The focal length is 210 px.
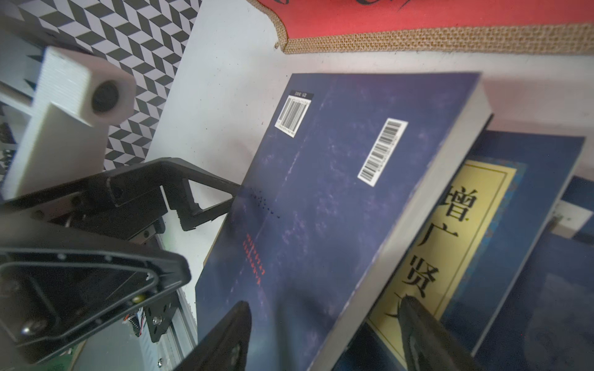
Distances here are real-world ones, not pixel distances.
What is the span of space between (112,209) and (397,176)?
0.621 feet

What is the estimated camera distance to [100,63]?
115mm

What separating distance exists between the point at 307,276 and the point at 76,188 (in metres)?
0.159

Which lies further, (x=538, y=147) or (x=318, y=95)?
(x=318, y=95)

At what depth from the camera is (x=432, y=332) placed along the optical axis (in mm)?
67

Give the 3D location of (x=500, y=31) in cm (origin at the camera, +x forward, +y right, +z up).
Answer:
(11.6, 10.7, 8.4)

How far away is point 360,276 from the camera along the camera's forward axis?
8.1 cm

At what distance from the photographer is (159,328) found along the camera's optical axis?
0.885 feet

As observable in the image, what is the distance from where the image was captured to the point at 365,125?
99 mm

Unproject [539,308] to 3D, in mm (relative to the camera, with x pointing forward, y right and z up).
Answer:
(75, 83, -39)

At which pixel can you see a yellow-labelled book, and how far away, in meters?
(456, 225), 0.090 meters

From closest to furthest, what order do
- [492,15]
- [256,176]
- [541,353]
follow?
[541,353] < [492,15] < [256,176]

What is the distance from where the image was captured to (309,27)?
0.635 ft

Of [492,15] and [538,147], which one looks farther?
[492,15]

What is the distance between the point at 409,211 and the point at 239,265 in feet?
0.397

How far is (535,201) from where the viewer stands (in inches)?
3.02

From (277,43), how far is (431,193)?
25.5 cm

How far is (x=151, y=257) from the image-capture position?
0.096 m
